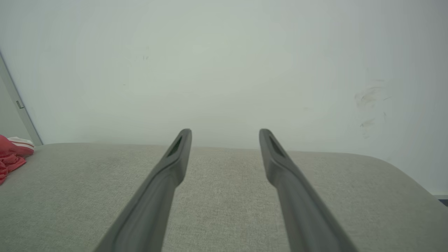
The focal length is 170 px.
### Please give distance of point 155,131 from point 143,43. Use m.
0.316 m

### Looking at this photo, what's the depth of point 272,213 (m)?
0.268 m

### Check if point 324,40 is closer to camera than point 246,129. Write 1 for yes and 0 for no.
1

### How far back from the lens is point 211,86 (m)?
0.584 m

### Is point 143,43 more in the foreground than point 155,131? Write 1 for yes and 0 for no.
1

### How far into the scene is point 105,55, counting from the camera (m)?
0.588 m

